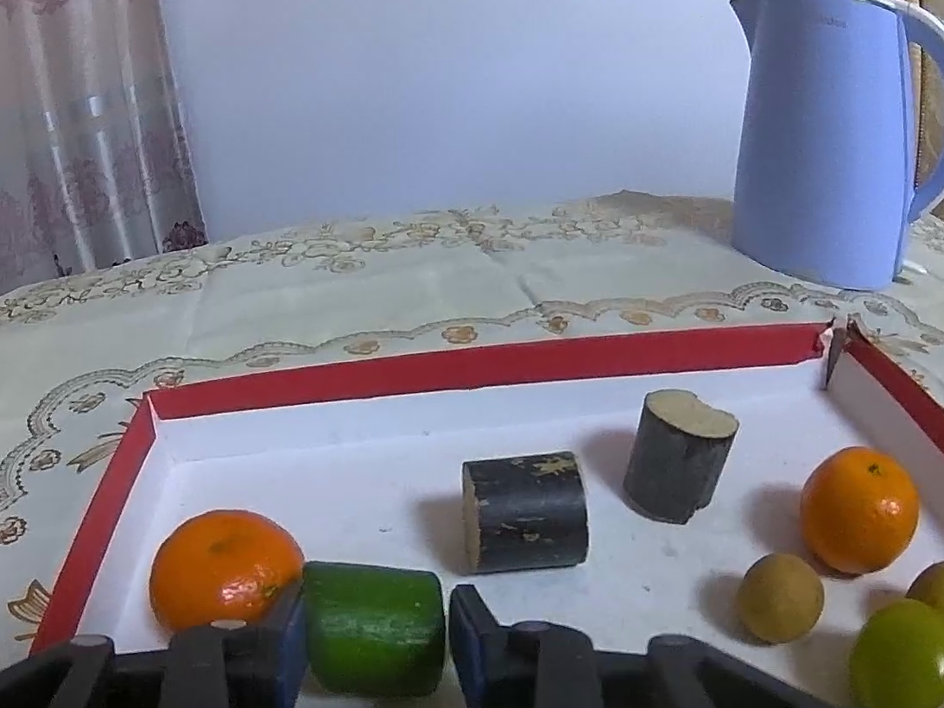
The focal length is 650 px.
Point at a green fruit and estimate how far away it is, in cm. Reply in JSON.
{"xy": [373, 624], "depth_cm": 13.8}
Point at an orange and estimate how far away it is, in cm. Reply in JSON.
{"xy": [858, 503], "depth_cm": 16.0}
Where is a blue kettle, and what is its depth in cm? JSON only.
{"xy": [829, 199], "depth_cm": 35.8}
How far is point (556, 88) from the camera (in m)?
0.907
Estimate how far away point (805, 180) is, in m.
0.363
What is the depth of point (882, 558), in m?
0.157
